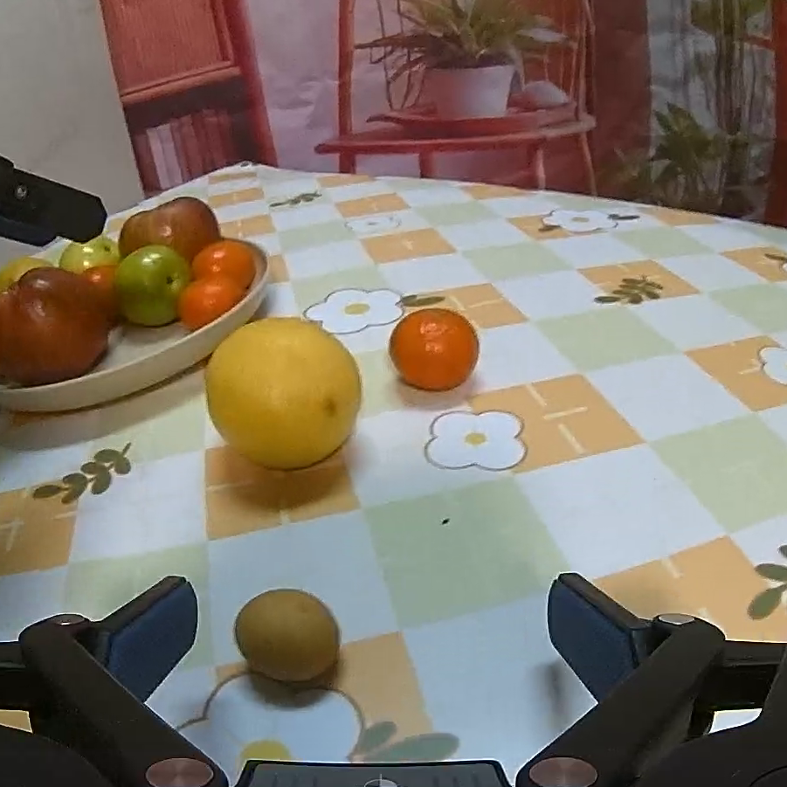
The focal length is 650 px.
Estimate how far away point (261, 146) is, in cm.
90.8
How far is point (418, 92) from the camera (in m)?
0.898
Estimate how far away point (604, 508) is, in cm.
20.9
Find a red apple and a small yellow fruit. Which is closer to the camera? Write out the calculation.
Red apple: pixel (45, 330), depth ≈ 30.0 cm
Small yellow fruit: pixel (283, 630), depth ≈ 16.0 cm
Compare the depths: 16.0 < 30.0
Closer: small yellow fruit
